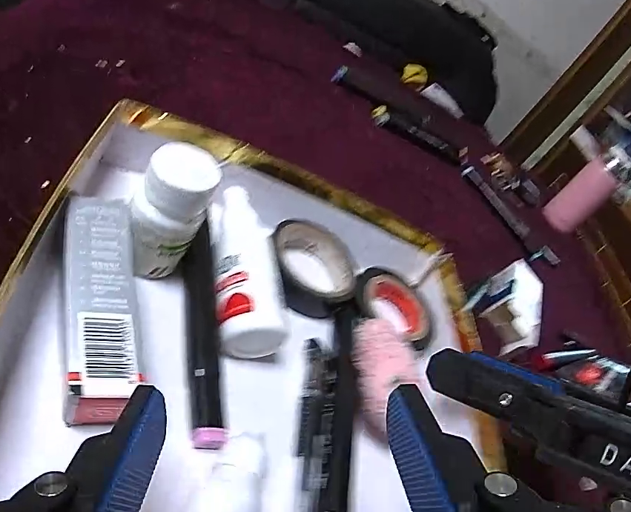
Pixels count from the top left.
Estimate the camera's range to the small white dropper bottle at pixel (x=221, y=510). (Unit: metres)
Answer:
0.143m
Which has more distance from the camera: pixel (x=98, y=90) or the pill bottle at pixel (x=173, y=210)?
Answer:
Pixel (x=98, y=90)
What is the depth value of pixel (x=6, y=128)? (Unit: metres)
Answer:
0.203m
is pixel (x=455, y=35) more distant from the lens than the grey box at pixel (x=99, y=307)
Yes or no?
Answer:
Yes
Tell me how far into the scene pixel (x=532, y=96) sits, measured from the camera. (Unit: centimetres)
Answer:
182.8cm
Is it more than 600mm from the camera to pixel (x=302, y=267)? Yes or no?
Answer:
No
